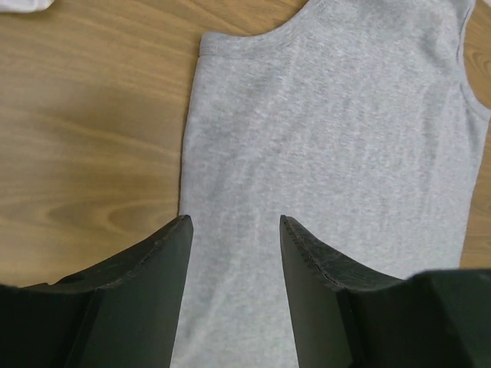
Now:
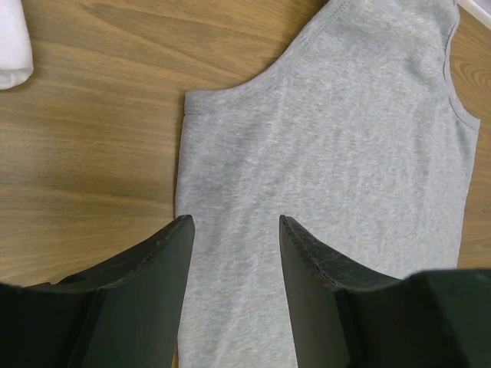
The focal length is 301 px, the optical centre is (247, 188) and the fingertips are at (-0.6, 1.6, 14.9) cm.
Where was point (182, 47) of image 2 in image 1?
out of view
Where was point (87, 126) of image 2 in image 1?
[102, 63]
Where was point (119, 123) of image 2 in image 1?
[132, 65]
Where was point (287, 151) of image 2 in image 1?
[295, 110]
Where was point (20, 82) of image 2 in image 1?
[42, 8]
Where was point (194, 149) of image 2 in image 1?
[206, 90]
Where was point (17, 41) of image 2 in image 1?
out of view
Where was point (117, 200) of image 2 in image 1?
[126, 140]
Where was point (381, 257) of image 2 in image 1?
[383, 237]
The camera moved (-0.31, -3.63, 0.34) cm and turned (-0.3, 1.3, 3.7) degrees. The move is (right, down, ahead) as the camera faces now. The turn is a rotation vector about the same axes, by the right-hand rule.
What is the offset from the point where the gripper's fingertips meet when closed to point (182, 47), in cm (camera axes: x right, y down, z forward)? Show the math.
In image 1: out of view, so can't triangulate
Depth ~ 20.1 cm
Right of the camera = (x - centre x) * depth / focal length = (182 - 247) * 20.1 / 301 = -4.3 cm
Down from the camera = (y - centre y) * depth / focal length = (47 - 188) * 20.1 / 301 = -9.4 cm
Offset = (right, down, depth) - fingertips = (-4.3, -9.4, 20.1) - (-0.6, 1.6, 14.9) = (-3.7, -11.0, 5.2) cm
Between the fingers? no
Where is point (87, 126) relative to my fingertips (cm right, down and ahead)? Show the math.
In image 1: (102, 63)
Lens distortion: small
Corrected for the turn = (102, 63) rotated by (0.3, -1.3, -3.7) degrees = (85, 70)
Shift in y = 70 - 126 = -56 px
Pixels from centre = 70 - 188 = -118 px
Depth = (focal length * move down - pixels from centre * move ahead) / shift = (301 * (-3.63) - (-118) * 0.34) / (-56) = (-1092.63 - (-40.12)) / (-56) = -1052.51 / (-56) = 18.8 cm
Right of the camera = (x - centre x) * depth / focal length = (87 - 247) * 18.8 / 301 = -10.0 cm
Down from the camera = (y - centre y) * depth / focal length = (126 - 188) * 18.8 / 301 = -3.9 cm
Offset = (right, down, depth) - fingertips = (-10.0, -3.9, 18.8) - (-0.6, 1.6, 14.9) = (-9.4, -5.5, 3.9) cm
Between the fingers? no
